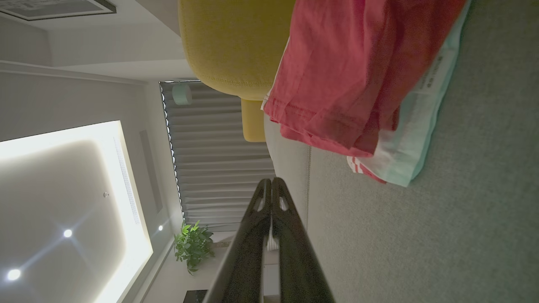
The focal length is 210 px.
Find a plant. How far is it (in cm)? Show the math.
Pixel: (193, 241)
Endpoints: (176, 258), (208, 231)
Span in the image = √((208 − 176)² + (258 − 231)²) = 42 px
Physical span ≈ 67.2 cm
Depth = focal length × physical span ÷ span in the image = 210 × 67.2 ÷ 42 = 336.0 cm
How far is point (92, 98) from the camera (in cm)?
240.1
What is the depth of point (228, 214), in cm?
438.0
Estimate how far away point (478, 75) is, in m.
0.10
